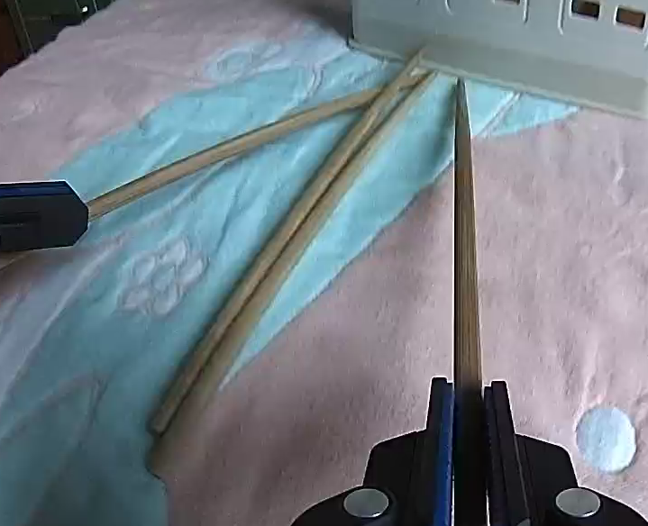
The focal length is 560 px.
Q: How much farther away does the spot at 467,22 sit than the spot at 576,355? Give it in cm.
A: 10.2
Q: Depth comparison between the spot at 196,197 and the spot at 639,355: which is farther?
A: spot at 196,197
Q: Which is further into the scene, the spot at 643,35 or the spot at 427,315?
A: spot at 643,35
Q: Straight-line distance, the spot at 643,35 to the spot at 427,315? Give it in cm.
A: 16.8
Q: Camera-to-spot at 43,328 range? Give it in cm.
A: 21.1
